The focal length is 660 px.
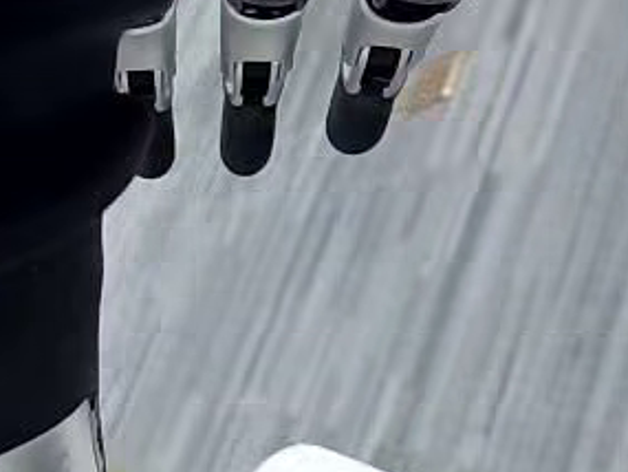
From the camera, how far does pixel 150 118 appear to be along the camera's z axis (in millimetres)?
67

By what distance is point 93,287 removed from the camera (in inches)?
2.52

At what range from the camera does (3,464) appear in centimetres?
6.4

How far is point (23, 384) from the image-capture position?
0.194 ft

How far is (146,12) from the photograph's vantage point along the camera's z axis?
61mm

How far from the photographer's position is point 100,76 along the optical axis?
0.187 feet

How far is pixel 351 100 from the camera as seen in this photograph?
0.605 ft

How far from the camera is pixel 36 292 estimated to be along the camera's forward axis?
0.055 meters

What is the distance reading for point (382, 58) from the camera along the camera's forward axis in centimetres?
16.3
